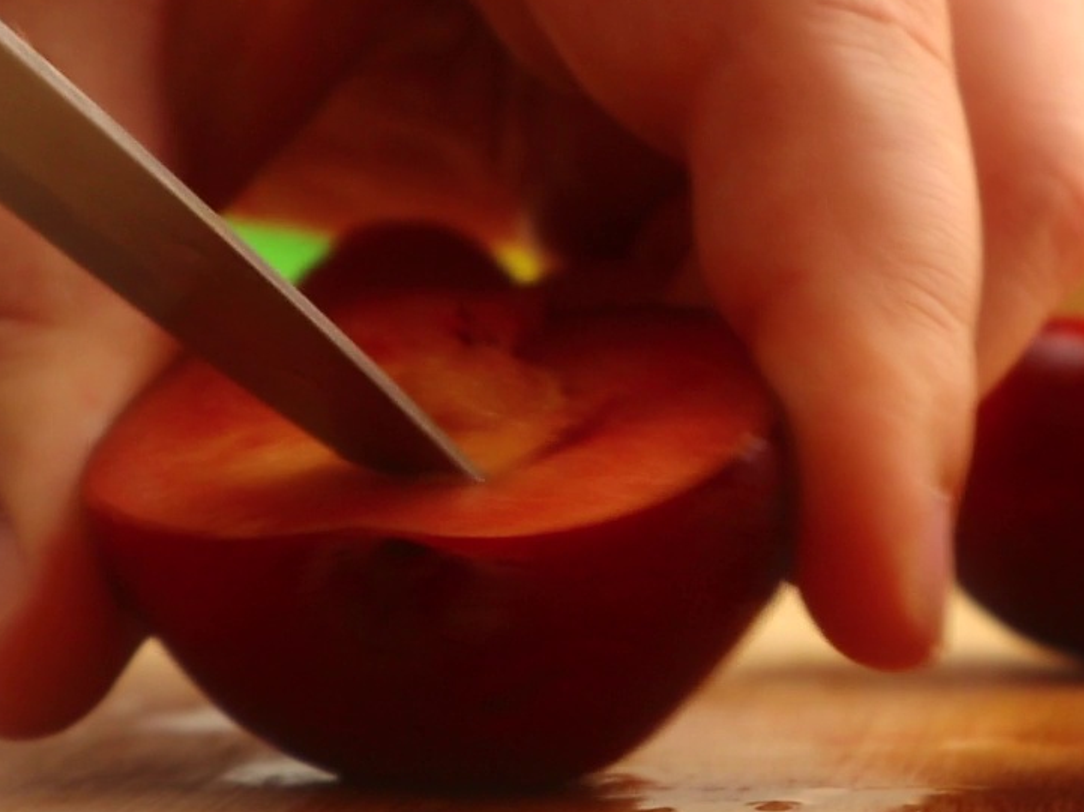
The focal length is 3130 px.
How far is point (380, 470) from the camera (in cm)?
25.6
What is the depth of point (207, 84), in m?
0.308
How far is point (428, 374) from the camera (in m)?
0.271
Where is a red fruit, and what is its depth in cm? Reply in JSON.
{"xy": [460, 565], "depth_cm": 24.5}
